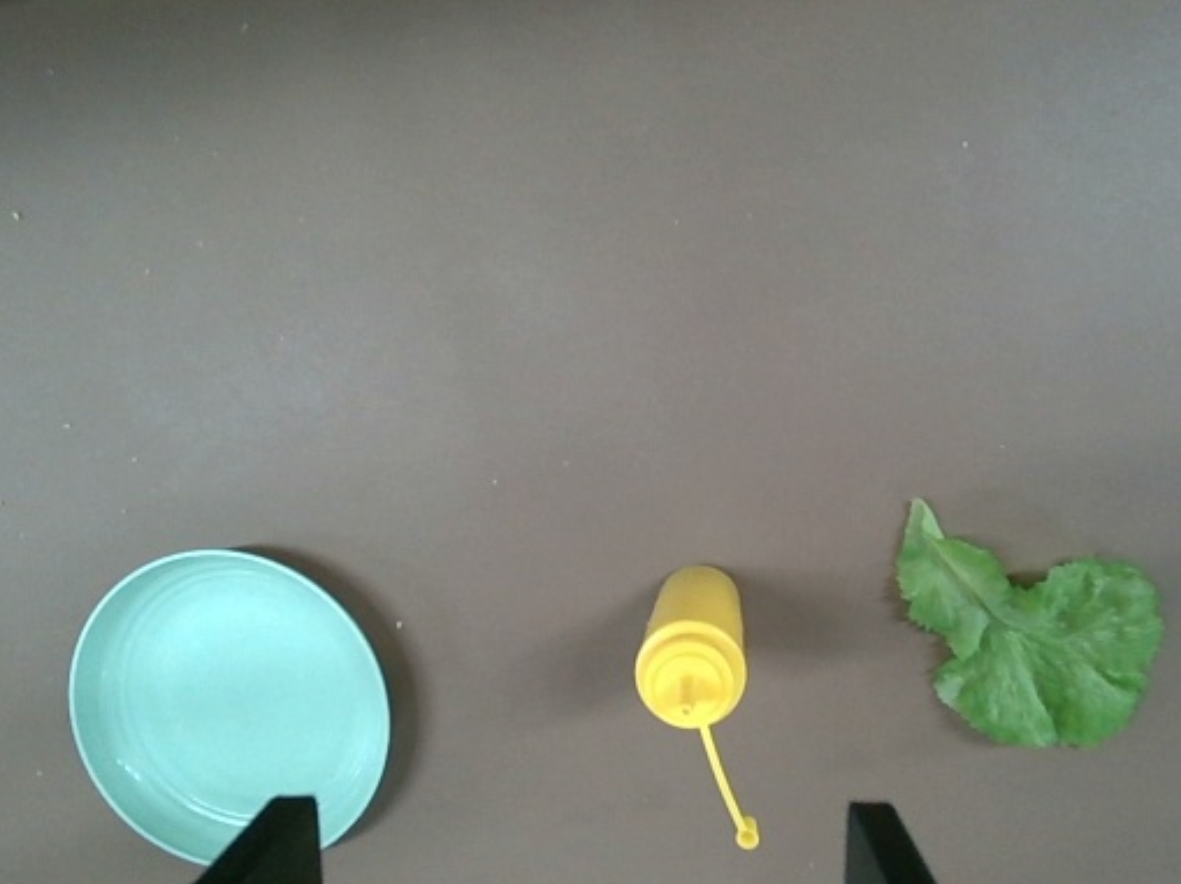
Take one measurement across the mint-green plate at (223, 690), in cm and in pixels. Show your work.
Physical size: about 19.5 cm
Opposite edges: (74, 723), (382, 682)
Size in the image = sqrt((382 - 74)^2 + (723 - 682)^2) = 311 px
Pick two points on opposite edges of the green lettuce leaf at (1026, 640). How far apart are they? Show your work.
Physical size: about 14.0 cm
Opposite edges: (908, 605), (1146, 677)
Size in the image = sqrt((1146 - 908)^2 + (677 - 605)^2) = 249 px
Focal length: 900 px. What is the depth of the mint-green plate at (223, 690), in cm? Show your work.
Distance from the camera = focal length * physical size / size in the image = 900 * 19.5 / 311 = 56.4 cm
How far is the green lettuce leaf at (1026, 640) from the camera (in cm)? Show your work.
Distance from the camera = focal length * physical size / size in the image = 900 * 14.0 / 249 = 50.6 cm
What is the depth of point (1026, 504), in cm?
50.0
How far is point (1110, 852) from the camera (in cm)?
52.2
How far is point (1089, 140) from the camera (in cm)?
47.2
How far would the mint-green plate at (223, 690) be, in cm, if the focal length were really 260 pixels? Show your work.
Distance from the camera = focal length * physical size / size in the image = 260 * 19.5 / 311 = 16.3 cm
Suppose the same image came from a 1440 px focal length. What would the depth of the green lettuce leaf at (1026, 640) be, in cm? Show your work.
Distance from the camera = focal length * physical size / size in the image = 1440 * 14.0 / 249 = 81.0 cm
